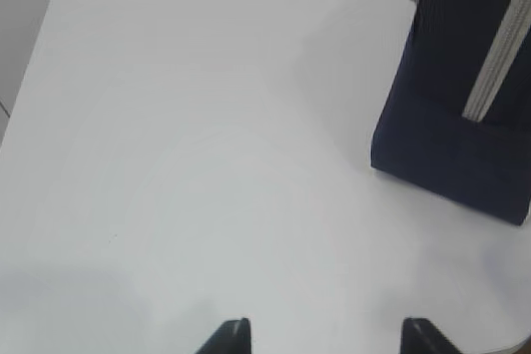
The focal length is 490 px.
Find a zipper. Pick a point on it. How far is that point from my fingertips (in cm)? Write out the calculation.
Where the fingertips would meet: at (326, 353), depth ≈ 12.0 cm
Zipper: at (520, 15), depth ≈ 27.5 cm
Forward = object depth - fingertip depth = 27.5 - 12.0 = 15.5 cm
Right of the fingertips ≈ 11.0 cm
Down from the fingertips ≈ -14.7 cm
Distance = √(forward² + right² + down²) = √(15.5² + 11.0² + (-14.7)²) = 24.0 cm
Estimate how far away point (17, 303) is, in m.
0.396
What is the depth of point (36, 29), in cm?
62.9
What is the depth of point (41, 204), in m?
0.455
